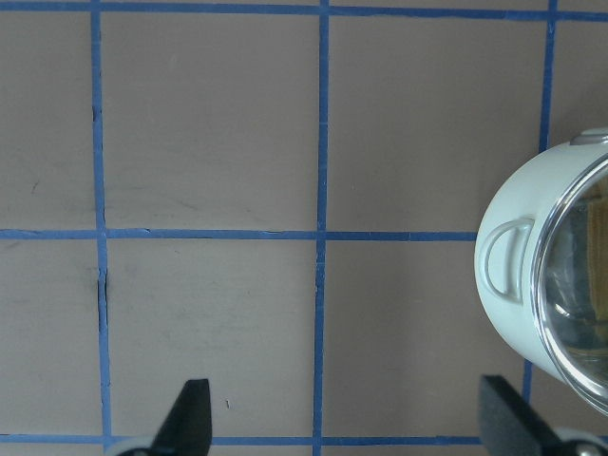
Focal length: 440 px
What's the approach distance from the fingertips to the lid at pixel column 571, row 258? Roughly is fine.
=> Approx. 0.30 m.
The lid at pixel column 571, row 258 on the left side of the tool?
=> No.
